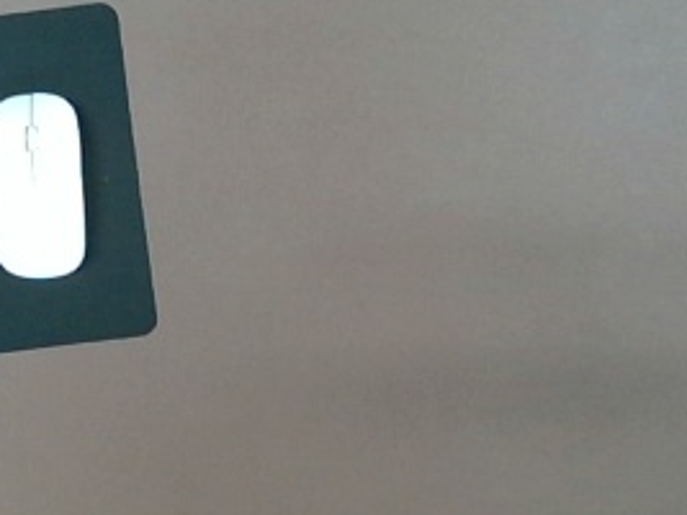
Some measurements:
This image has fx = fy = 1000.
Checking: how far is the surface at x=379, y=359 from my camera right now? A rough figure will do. about 0.65 m
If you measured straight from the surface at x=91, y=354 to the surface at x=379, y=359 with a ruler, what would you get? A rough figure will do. about 0.19 m
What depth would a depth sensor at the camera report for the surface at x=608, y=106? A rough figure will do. about 0.65 m
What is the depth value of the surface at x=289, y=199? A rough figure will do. about 0.63 m
